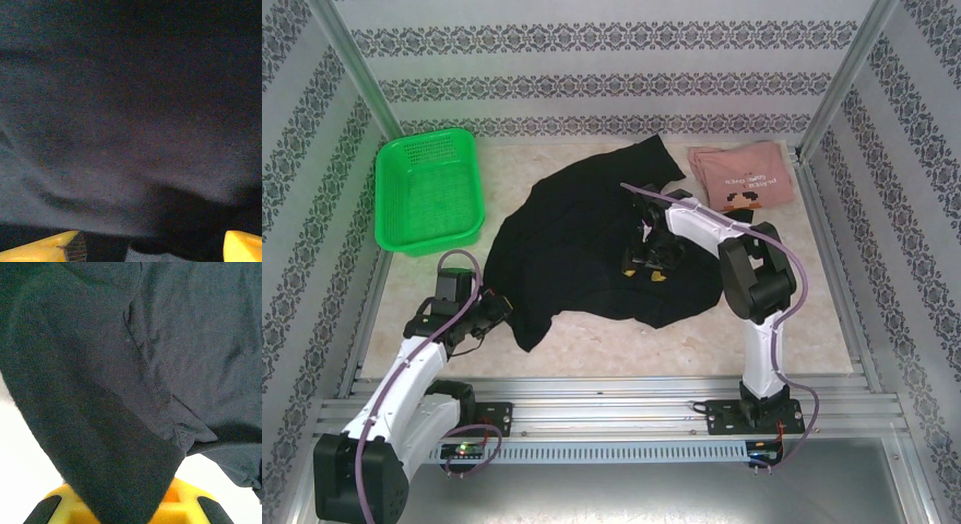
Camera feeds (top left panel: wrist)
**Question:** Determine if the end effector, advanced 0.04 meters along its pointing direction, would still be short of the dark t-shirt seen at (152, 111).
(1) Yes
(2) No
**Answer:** (2)

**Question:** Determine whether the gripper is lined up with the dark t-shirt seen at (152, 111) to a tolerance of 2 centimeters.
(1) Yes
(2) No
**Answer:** (2)

